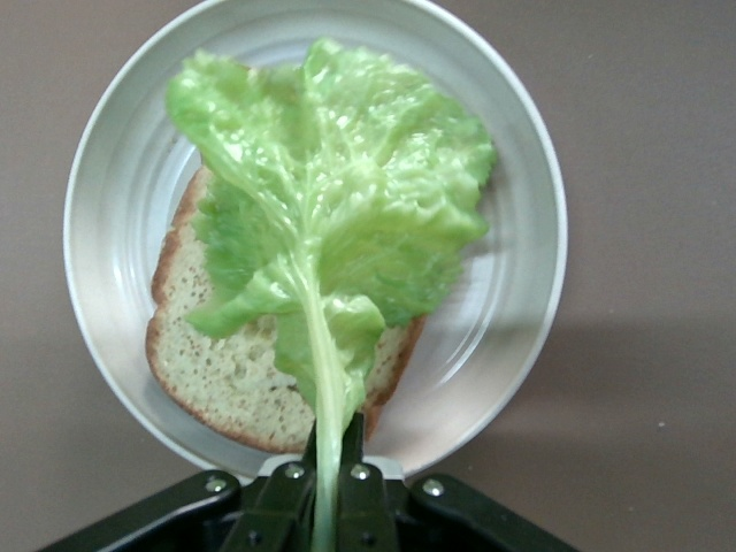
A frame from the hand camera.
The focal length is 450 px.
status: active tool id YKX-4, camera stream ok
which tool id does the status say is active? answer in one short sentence the active tool id is YKX-4.
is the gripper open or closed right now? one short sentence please the gripper looks closed, with its jaws pinched around a stem.
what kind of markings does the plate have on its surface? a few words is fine concentric circular ridges
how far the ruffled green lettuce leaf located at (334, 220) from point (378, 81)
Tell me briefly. Around 5.5 cm.
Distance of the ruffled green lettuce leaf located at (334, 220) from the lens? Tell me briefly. Roughly 14.6 cm from the viewpoint.
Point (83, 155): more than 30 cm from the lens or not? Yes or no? no
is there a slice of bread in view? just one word yes
